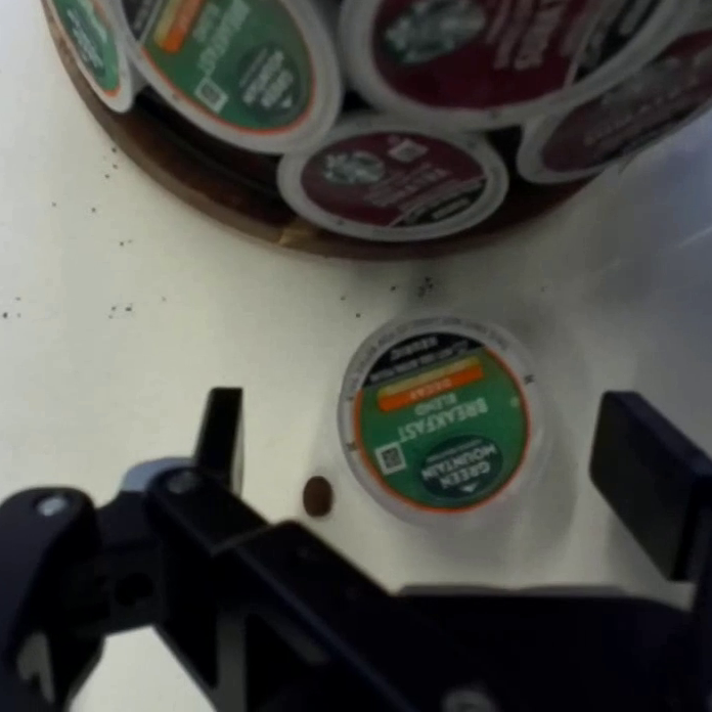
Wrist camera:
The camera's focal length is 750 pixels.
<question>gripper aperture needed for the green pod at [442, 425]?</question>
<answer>4.4cm</answer>
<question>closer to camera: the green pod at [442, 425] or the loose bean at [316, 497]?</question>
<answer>the green pod</answer>
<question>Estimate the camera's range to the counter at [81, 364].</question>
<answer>20.4cm</answer>
